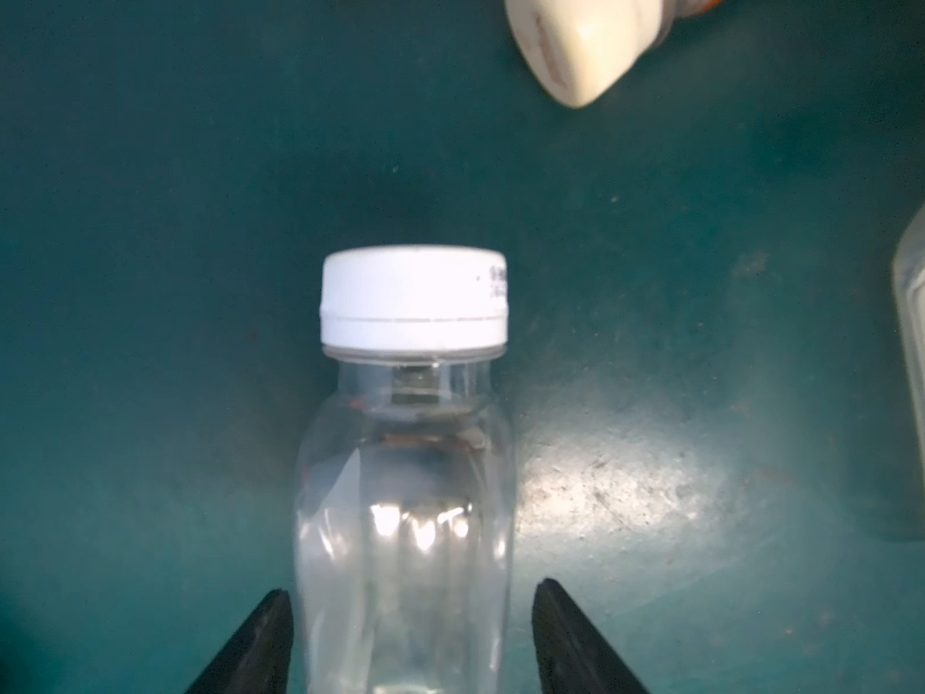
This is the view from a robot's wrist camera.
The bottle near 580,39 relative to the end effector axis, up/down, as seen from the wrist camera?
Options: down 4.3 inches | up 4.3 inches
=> up 4.3 inches
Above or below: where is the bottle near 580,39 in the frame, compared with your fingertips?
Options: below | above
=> above
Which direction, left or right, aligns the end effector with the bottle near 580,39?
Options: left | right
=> right
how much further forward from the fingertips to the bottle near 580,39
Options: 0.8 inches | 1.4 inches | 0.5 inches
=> 1.4 inches
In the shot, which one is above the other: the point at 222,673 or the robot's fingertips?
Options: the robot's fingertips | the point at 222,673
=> the robot's fingertips
